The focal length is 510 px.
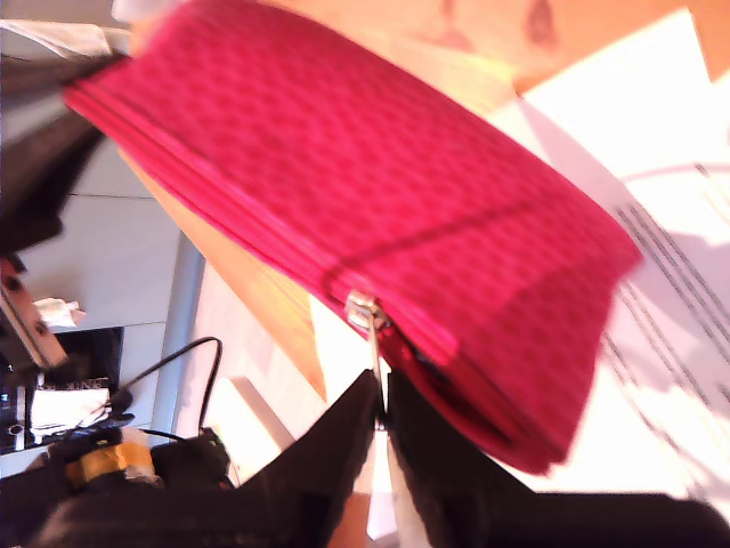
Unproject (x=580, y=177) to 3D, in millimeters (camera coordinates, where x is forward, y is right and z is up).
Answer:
(242, 97, 46)

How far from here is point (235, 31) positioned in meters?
0.182

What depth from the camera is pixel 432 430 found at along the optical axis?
9.7 centimetres

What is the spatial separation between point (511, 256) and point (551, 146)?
131 millimetres

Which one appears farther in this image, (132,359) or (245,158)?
(132,359)

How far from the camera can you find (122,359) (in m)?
2.914

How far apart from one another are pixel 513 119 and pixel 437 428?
0.695 ft

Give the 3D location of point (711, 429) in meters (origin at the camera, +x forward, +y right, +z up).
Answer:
(0.203, 0.133, -0.060)

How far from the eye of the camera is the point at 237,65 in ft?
0.570

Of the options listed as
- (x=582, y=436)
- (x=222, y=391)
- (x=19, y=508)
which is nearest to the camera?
(x=582, y=436)

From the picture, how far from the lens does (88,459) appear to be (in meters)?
0.438

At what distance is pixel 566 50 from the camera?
0.246 meters

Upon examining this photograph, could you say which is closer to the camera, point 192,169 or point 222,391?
point 192,169

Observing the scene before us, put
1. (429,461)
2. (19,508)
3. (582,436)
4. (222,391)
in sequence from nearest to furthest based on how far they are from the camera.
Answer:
(429,461) → (582,436) → (19,508) → (222,391)

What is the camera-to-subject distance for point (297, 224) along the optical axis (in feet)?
0.457

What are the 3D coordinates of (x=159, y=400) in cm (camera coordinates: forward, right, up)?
(323.8, -133.3, -76.9)

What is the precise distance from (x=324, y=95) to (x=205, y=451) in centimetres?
44.9

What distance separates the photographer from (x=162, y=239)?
8.751ft

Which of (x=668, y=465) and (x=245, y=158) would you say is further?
(x=668, y=465)

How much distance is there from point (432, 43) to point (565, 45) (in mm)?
89

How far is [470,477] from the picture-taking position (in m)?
0.081

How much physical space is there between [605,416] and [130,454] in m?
0.408

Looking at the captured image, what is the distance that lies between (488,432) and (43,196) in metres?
0.189
